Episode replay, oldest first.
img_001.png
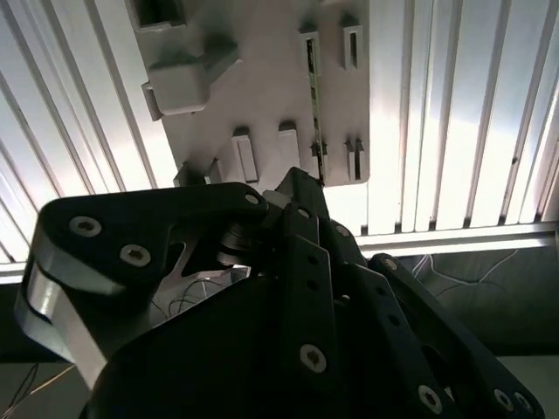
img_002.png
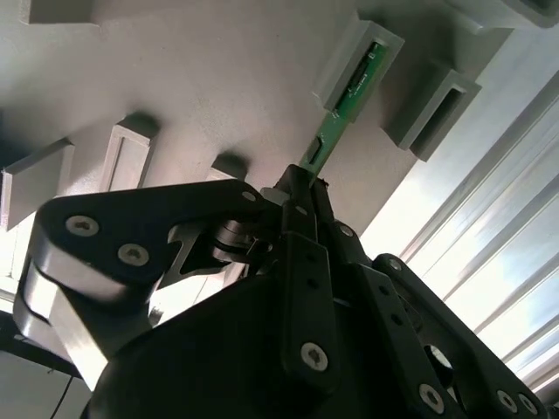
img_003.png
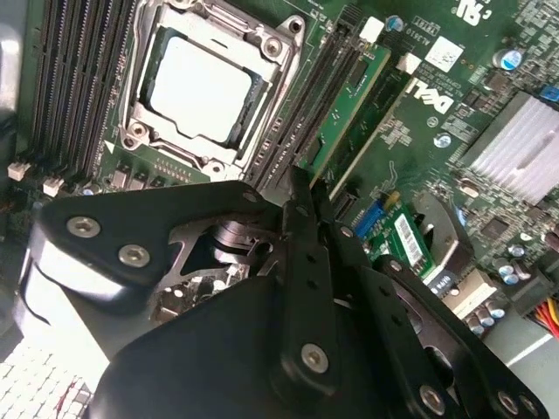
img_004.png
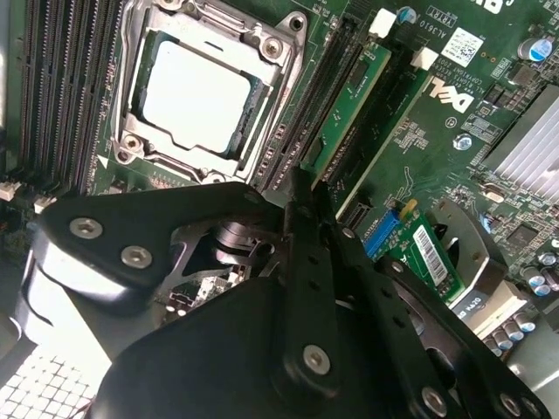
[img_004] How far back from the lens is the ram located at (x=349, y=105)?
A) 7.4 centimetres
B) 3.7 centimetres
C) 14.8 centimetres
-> C
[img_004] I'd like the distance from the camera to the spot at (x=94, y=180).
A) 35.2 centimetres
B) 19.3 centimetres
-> B
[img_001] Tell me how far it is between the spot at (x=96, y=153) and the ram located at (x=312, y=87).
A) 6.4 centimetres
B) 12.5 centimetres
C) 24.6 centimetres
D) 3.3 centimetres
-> C
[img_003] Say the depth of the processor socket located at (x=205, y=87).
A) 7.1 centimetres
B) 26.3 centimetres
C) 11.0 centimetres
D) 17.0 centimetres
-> D
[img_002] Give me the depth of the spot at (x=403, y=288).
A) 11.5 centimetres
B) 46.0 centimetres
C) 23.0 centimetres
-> A
